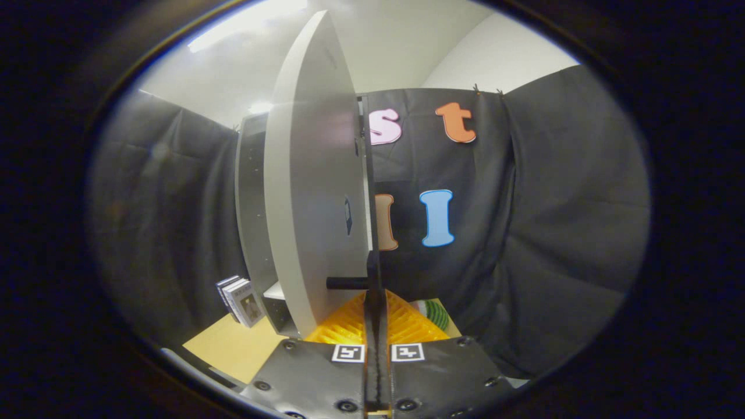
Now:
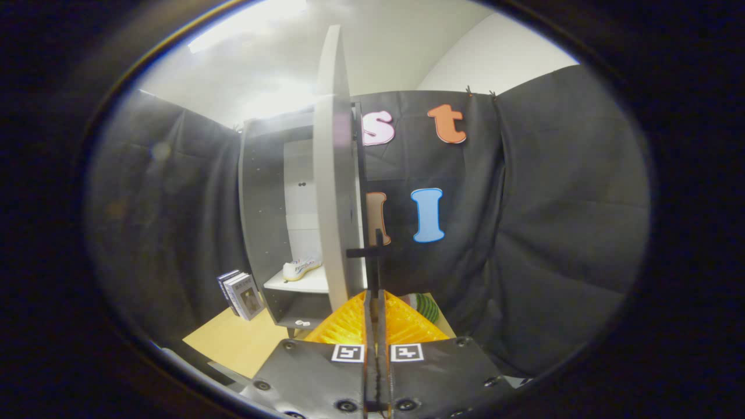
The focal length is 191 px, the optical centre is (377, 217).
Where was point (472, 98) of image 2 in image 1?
[480, 96]
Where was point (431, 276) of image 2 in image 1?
[440, 280]
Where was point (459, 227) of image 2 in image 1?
[469, 230]
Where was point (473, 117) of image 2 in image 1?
[482, 115]
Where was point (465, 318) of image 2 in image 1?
[474, 322]
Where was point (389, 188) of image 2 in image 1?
[396, 189]
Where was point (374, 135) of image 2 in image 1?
[380, 134]
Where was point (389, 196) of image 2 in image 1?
[396, 198]
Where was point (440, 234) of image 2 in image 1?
[449, 237]
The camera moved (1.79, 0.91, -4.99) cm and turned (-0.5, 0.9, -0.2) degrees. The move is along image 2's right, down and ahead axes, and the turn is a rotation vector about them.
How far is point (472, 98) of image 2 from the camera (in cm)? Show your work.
In image 1: (480, 96)
Lens distortion: too large to triangulate
Depth by eye ≈ 80.7 cm
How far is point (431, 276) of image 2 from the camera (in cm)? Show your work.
In image 1: (440, 280)
Lens distortion: too large to triangulate
Depth by eye ≈ 103.1 cm
